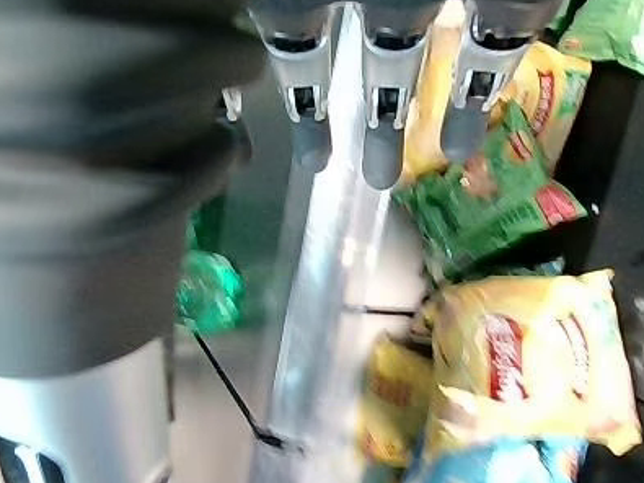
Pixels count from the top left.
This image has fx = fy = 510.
Taking depth into account, what's the distance between the spot at pixel (263, 407) and the spot at pixel (431, 245)? (Unit: m) Just the number. -> 0.378
Measure the spot at pixel (519, 193) to the spot at pixel (499, 252), straight line. (Unit: m) Just the number. -> 0.094
The spot at pixel (294, 353) is how far from the camera? (Unit: m) Just the number. -> 0.279
does the spot at pixel (263, 407) exceed 0.66 meters in distance from the camera
Answer yes or no. -> no
Work out how far the spot at pixel (41, 400) is from the spot at pixel (476, 314). (Unit: m) Just the number. -> 0.471
What depth would a depth sensor at the camera report for the spot at pixel (476, 314)? (Unit: m) Just the number. -> 0.491
